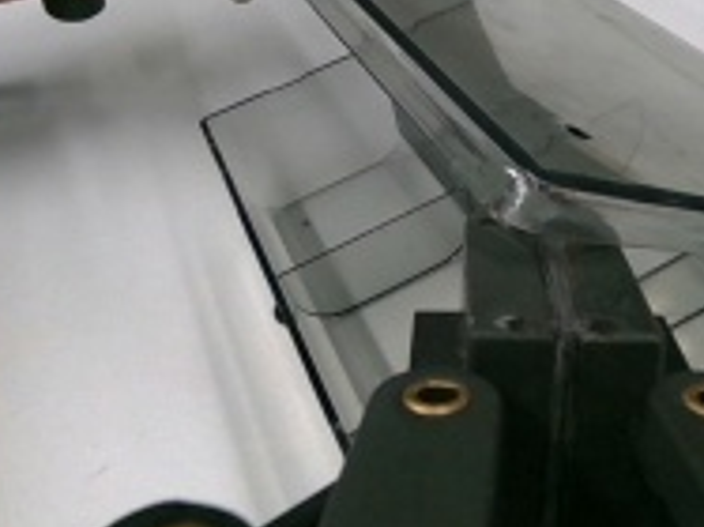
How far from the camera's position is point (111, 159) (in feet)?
1.150

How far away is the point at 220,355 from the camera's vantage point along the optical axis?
25.4cm

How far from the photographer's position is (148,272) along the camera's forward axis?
0.292 meters

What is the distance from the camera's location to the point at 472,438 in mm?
64

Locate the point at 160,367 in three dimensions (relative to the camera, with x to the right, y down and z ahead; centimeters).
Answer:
(-5.7, 3.1, 25.9)

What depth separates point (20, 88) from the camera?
42.7 cm

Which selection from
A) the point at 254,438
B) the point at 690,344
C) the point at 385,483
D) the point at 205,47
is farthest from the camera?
the point at 205,47

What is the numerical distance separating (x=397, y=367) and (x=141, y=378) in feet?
0.267

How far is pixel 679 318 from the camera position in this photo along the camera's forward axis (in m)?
0.207

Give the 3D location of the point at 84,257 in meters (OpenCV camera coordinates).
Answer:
(-0.095, -0.003, 0.308)

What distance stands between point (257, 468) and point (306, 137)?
110 millimetres

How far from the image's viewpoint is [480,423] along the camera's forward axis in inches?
2.60

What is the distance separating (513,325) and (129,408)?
0.635 feet

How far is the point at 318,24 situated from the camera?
1.260ft

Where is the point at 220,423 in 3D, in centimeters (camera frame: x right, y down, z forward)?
(-3.6, 4.4, 23.6)

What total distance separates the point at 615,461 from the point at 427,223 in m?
0.166

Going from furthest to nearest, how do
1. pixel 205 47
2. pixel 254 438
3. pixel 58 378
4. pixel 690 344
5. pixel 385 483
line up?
pixel 205 47 > pixel 58 378 > pixel 254 438 > pixel 690 344 > pixel 385 483

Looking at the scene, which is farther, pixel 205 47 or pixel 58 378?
pixel 205 47

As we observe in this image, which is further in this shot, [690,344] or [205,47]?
[205,47]

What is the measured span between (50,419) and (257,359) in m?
0.064

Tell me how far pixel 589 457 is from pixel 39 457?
208mm

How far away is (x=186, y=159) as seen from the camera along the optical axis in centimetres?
33.4

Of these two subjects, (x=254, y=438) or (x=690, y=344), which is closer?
(x=690, y=344)
